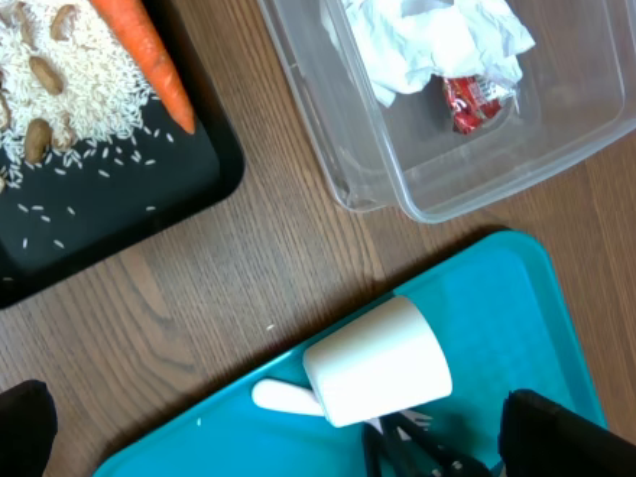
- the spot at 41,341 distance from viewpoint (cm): 29.9
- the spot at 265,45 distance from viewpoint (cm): 32.8
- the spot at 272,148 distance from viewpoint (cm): 33.8
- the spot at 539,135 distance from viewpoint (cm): 37.3
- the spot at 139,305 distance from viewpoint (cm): 31.8
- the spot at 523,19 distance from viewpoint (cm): 36.3
